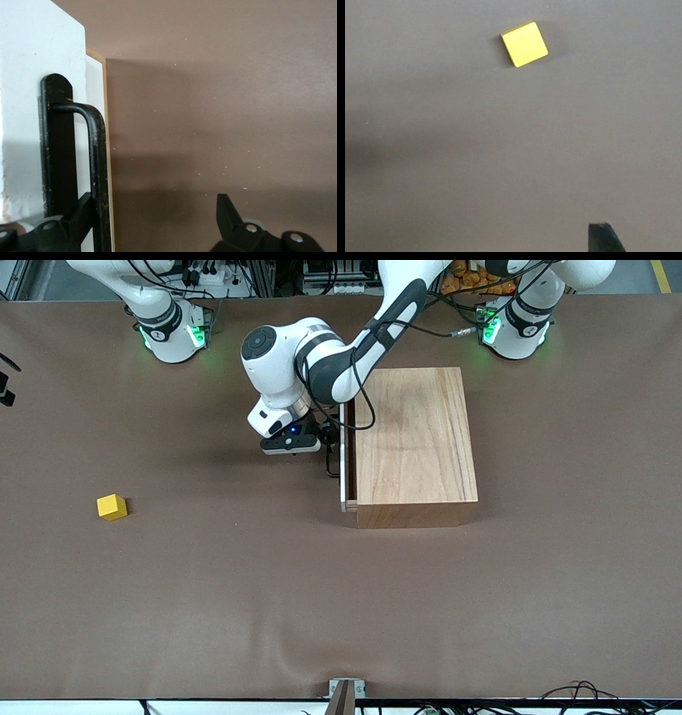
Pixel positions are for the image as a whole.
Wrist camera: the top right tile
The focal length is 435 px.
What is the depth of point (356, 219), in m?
0.696
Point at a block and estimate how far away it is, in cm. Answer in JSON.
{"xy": [524, 44], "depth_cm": 61.6}
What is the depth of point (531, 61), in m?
0.660
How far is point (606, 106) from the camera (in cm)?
67.1
